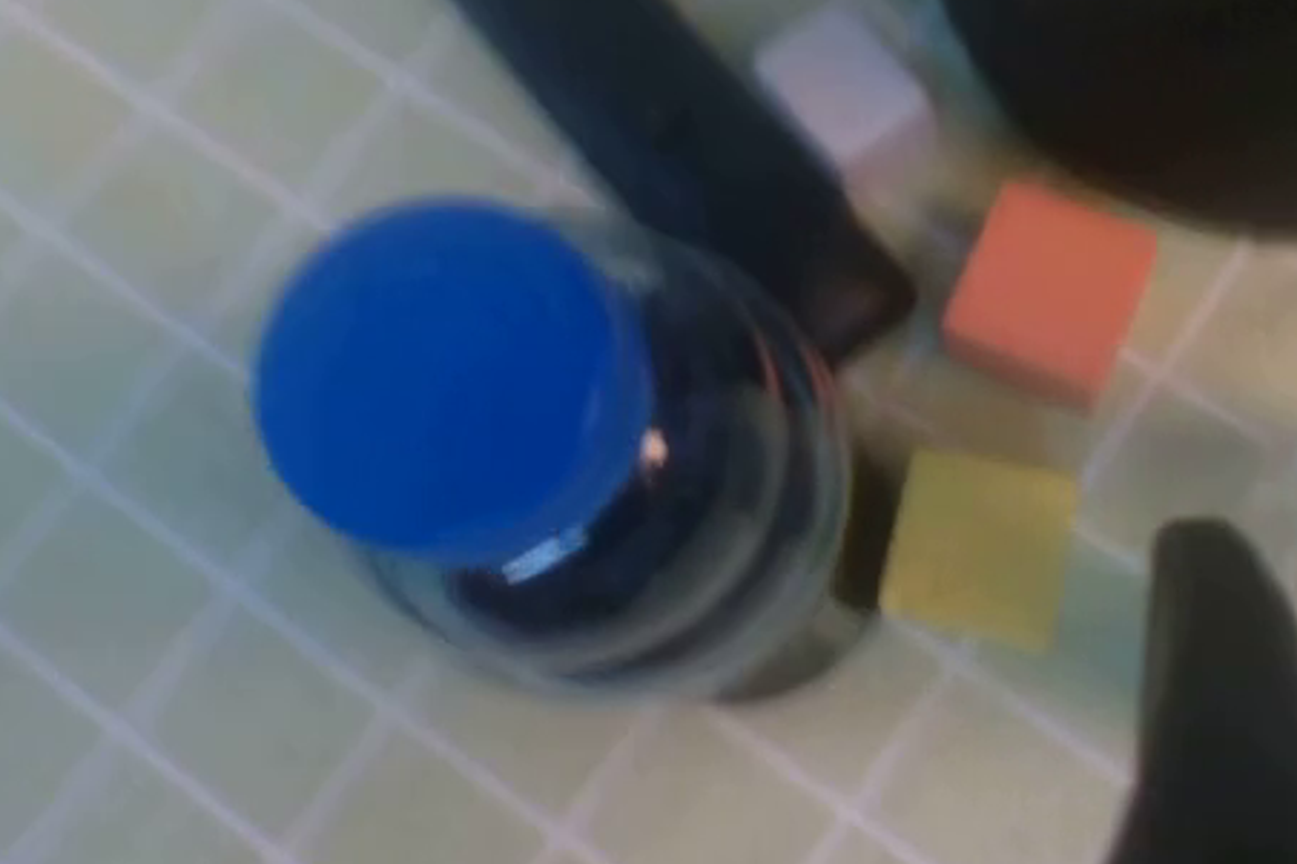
> Depth check: which is nearer the camera, the bottle at (572, 440) or the orange cube at (1057, 276)?
the bottle
> Set the gripper width for the orange cube at (1057, 276): how wide is it, in centimetres?
3.7 cm
> Compute the norm of the vector from the orange cube at (1057, 276) to the bottle at (572, 440). (Unit: centimetres)
19.4 cm
